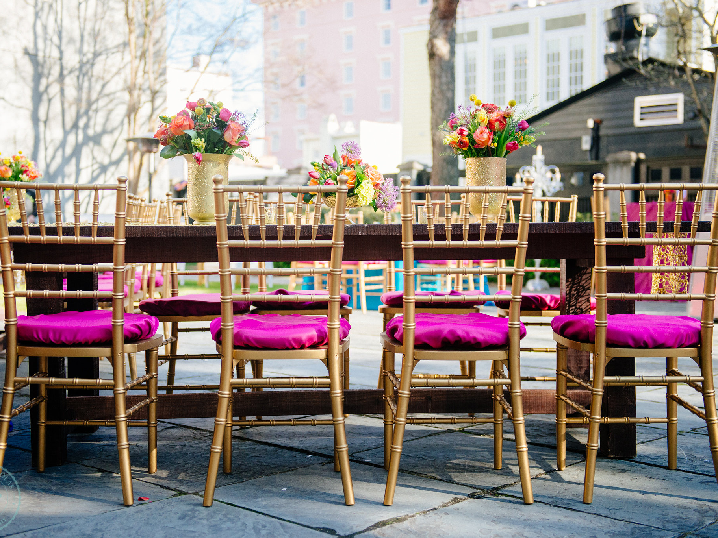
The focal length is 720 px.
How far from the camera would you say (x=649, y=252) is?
8370 mm

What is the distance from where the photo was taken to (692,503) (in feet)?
7.54

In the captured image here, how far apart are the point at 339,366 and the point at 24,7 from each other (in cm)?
1067

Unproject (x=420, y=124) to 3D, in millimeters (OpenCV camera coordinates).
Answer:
(2087, -4903, 24658)

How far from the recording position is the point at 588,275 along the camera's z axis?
3065 millimetres

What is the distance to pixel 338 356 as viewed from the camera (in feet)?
7.71

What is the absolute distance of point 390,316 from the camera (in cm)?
363

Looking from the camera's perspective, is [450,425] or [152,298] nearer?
[450,425]

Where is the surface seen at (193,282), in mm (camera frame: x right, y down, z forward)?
(-2654, 221, 11549)

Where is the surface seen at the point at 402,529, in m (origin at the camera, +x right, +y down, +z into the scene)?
(0.12, 0.74, 2.06)

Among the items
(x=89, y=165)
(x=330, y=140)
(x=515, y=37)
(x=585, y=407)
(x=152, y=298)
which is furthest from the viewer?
(x=330, y=140)

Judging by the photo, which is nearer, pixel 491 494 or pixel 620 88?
pixel 491 494

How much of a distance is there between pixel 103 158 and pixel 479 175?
10.5 metres

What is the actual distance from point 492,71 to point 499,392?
1964cm

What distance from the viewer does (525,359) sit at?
5209 mm

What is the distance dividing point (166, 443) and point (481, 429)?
1377 millimetres

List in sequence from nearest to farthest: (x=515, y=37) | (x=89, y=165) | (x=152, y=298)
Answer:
(x=152, y=298) < (x=89, y=165) < (x=515, y=37)

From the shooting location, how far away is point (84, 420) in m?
2.56

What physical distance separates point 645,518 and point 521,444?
411 mm

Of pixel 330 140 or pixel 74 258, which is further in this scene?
pixel 330 140

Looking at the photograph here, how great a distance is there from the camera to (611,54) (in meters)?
14.8

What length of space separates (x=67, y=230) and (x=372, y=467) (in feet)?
4.82

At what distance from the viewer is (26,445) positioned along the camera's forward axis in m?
2.95
